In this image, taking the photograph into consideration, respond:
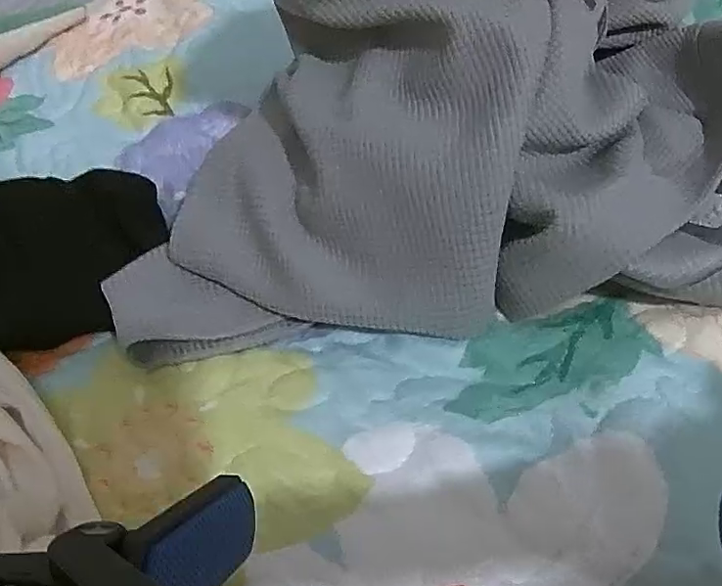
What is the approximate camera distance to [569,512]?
21.2 centimetres

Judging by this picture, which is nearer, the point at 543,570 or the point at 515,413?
the point at 543,570

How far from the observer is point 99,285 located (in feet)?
0.958

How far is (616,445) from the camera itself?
222 millimetres

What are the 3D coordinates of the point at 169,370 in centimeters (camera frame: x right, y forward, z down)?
(-7.3, 27.2, 2.8)

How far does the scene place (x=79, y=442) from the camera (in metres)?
0.263

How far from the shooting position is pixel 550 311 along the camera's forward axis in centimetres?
25.5

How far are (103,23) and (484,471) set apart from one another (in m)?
0.391

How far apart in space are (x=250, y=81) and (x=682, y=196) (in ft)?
0.761

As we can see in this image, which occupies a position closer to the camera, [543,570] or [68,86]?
[543,570]

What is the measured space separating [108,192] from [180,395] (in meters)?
0.110

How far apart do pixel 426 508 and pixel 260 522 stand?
2.11 inches

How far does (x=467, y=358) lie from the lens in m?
0.253

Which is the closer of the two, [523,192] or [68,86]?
[523,192]

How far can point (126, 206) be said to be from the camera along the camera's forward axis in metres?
0.315

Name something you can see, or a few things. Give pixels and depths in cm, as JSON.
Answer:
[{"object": "grey waffle-knit shirt", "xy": [470, 99], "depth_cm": 23.6}]

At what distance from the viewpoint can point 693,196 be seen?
0.820 feet

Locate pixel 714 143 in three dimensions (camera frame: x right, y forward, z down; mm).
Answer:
(137, 263, -61)
